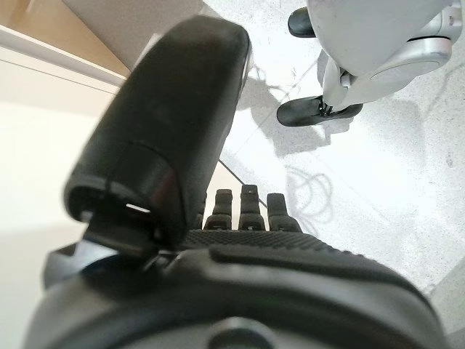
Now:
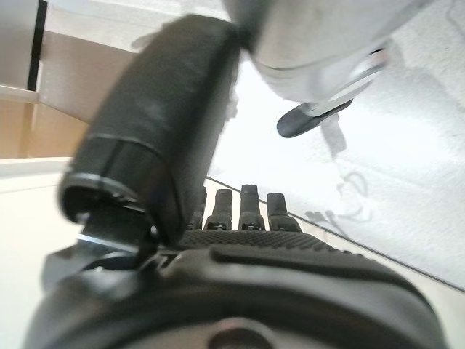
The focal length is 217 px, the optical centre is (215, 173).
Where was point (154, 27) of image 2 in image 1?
out of view
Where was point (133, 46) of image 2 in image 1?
out of view
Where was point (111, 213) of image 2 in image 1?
on the gripper
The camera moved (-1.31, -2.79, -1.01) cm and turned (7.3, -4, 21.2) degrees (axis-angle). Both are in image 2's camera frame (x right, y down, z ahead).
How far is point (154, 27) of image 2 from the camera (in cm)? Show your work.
Same point in image 1: out of view, so can't triangulate
Estimated depth ≈ 78.6 cm
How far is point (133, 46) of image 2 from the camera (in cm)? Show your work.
Same point in image 1: out of view, so can't triangulate
Estimated depth ≈ 82.2 cm
